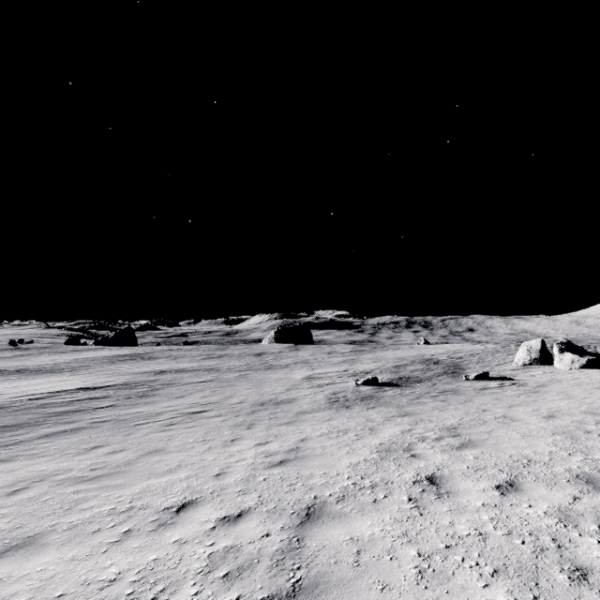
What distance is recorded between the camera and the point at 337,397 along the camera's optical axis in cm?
1566

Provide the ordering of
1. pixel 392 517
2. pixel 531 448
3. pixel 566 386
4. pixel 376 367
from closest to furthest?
pixel 392 517 → pixel 531 448 → pixel 566 386 → pixel 376 367

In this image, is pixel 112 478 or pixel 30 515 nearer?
pixel 30 515

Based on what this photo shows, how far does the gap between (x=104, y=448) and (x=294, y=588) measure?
27.4 feet

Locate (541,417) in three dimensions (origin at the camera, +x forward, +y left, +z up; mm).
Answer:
(8688, -6991, -3407)

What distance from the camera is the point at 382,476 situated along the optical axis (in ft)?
17.7

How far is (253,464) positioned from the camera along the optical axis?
673 centimetres

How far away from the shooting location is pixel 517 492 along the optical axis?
431 cm

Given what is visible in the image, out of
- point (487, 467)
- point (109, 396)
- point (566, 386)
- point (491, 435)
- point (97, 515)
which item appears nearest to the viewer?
point (97, 515)

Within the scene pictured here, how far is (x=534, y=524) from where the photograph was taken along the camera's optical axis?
11.5 feet

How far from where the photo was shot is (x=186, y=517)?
457 centimetres

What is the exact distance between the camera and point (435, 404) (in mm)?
12469

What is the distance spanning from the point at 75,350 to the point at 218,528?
245 ft

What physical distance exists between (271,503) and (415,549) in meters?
2.32

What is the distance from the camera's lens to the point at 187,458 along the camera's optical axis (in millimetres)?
7535

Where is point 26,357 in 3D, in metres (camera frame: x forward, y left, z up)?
(49.12, 44.75, -9.44)

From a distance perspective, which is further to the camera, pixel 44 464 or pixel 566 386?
pixel 566 386

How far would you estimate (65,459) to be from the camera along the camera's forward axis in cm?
798

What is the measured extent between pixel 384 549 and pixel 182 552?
2.44 metres

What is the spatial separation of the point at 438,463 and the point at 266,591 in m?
4.16

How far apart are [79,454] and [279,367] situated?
928 inches

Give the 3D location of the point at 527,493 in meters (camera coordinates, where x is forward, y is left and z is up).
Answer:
(4.25, -3.22, -2.75)
